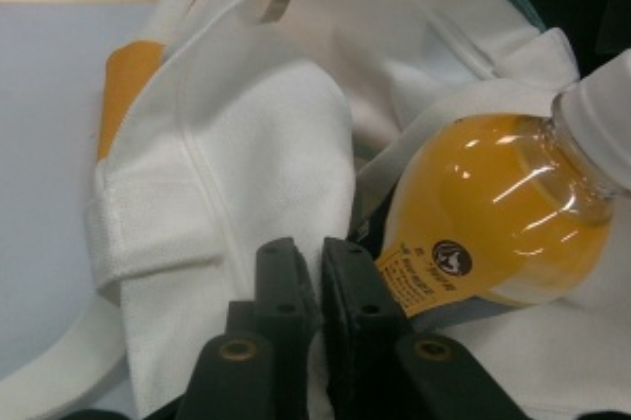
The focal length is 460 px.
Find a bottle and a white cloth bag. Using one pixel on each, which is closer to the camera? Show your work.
Bottle: pixel (496, 208), depth ≈ 11.5 cm
White cloth bag: pixel (316, 92), depth ≈ 14.9 cm
Depths: 11.5 < 14.9
Answer: bottle
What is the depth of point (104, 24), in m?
0.269
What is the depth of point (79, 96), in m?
0.240
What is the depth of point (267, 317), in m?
0.078
